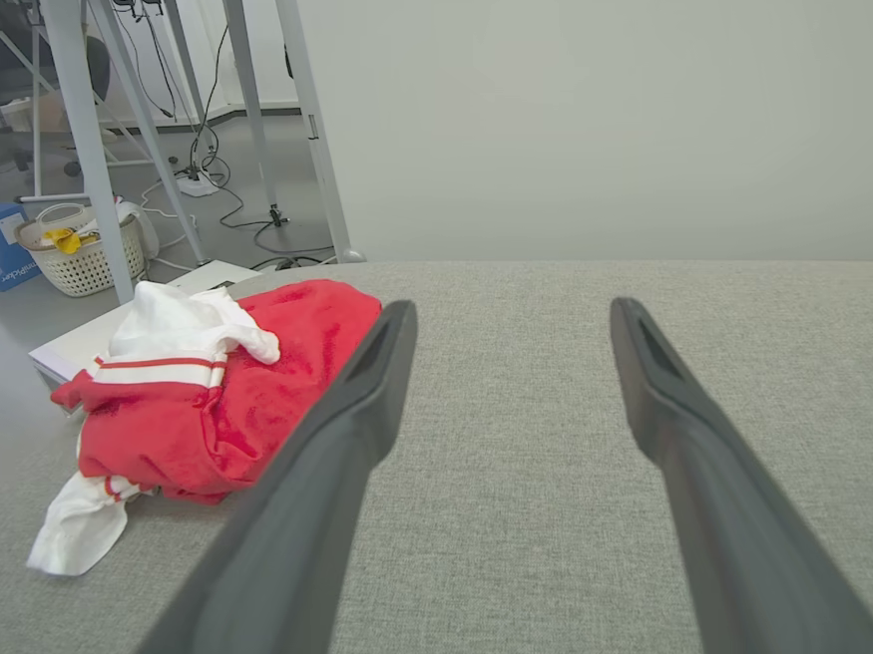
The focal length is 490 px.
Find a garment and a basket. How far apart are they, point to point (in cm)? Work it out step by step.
Garment: pixel (196, 409), depth ≈ 22.7 cm
Basket: pixel (76, 271), depth ≈ 102.6 cm
Gap in the image plane ≈ 76.3 cm
Depth gap = 102.6 − 22.7 = 79.9 cm
Distance = √(gap in the image plane² + depth gap²) = √(76.3² + 79.9²) = 110.5 cm
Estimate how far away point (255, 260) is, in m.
1.19
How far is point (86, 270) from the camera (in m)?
1.03
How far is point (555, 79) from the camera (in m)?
0.56
